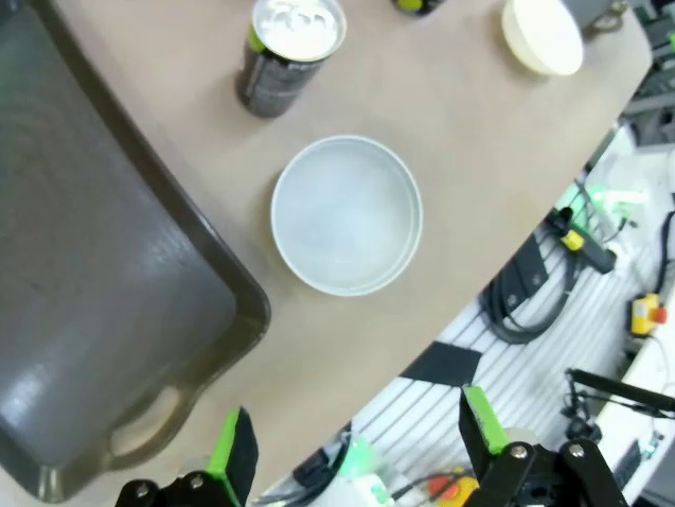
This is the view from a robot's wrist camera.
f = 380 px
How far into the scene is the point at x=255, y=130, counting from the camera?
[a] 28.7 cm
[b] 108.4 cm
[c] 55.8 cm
[a] 28.7 cm
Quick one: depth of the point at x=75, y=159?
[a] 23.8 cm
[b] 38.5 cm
[a] 23.8 cm
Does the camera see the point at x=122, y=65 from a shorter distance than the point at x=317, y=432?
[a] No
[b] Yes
[b] Yes
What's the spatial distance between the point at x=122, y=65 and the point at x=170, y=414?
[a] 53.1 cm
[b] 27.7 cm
[b] 27.7 cm
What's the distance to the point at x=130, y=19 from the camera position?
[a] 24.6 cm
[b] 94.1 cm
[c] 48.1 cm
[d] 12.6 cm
[a] 24.6 cm
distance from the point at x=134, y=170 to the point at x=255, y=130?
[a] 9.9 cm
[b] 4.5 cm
[a] 9.9 cm
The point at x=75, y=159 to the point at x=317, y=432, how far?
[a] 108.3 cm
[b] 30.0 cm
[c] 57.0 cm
[b] 30.0 cm
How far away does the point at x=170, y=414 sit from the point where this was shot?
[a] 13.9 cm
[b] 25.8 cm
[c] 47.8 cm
[b] 25.8 cm
